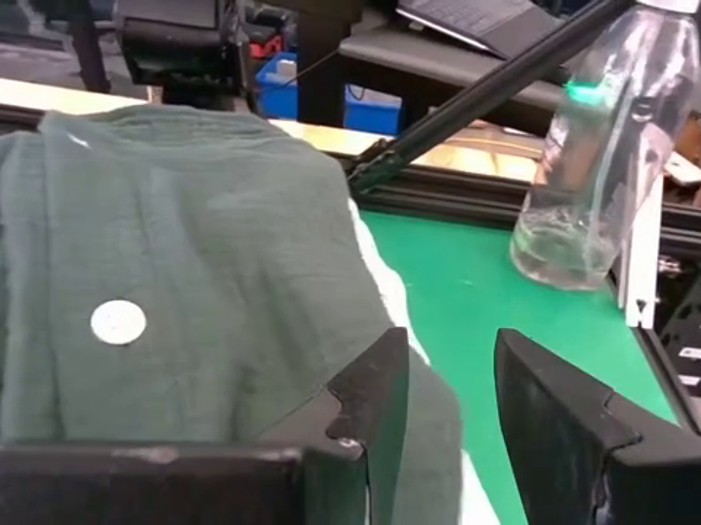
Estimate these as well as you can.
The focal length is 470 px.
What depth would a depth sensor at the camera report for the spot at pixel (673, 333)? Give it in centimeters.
45.1
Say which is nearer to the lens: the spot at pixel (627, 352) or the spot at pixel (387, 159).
spot at pixel (627, 352)
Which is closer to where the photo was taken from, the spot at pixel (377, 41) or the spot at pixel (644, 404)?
spot at pixel (644, 404)
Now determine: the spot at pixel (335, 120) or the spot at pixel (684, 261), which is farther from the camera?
spot at pixel (335, 120)
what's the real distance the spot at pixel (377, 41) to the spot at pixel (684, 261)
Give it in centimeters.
46.9
